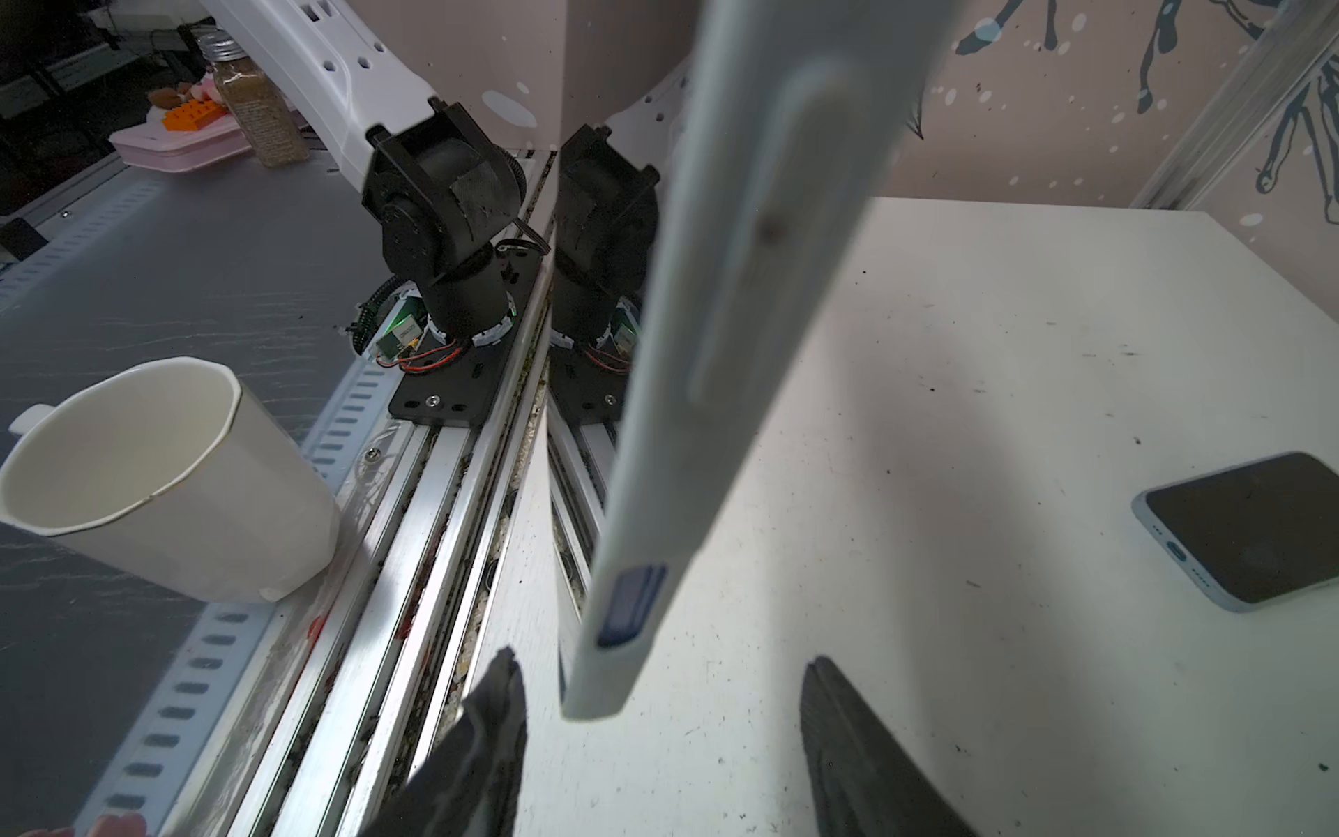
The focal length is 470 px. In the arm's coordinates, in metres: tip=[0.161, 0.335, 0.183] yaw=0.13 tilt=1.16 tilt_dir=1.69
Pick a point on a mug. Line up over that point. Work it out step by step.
Mug: pixel (118, 469)
Going straight down, the gripper lands at: (662, 679)
Gap right in the picture ~ -0.252 m
Gap up in the picture ~ 0.102 m
Picture right, in the arm's axes = (cos(yaw), sin(yaw)) = (cos(0.13), sin(0.13)) = (0.992, 0.130)
Picture up, in the arm's axes = (-sin(yaw), cos(yaw)) = (-0.130, 0.992)
Move = gap right * picture right + gap up * picture up = -0.252 * (0.992, 0.130) + 0.102 * (-0.130, 0.992) = (-0.263, 0.068) m
Goal = tip + move = (0.161, 0.335) + (-0.263, 0.068) = (-0.102, 0.403) m
Length of the move = sqrt((-0.263)**2 + 0.068**2) = 0.272 m
Lined up already (within 0.02 m)? 0.272 >= 0.02, so no
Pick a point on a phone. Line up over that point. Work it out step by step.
Phone: pixel (1224, 521)
Going straight down, the gripper lands at: (662, 679)
Gap right in the picture ~ 0.362 m
Gap up in the picture ~ 0.118 m
Picture right, in the arm's axes = (cos(yaw), sin(yaw)) = (cos(0.13), sin(0.13)) = (0.992, 0.130)
Picture up, in the arm's axes = (-sin(yaw), cos(yaw)) = (-0.130, 0.992)
Move = gap right * picture right + gap up * picture up = 0.362 * (0.992, 0.130) + 0.118 * (-0.130, 0.992) = (0.344, 0.164) m
Goal = tip + move = (0.161, 0.335) + (0.344, 0.164) = (0.505, 0.499) m
Length of the move = sqrt(0.344**2 + 0.164**2) = 0.381 m
Lined up already (within 0.02 m)? 0.381 >= 0.02, so no
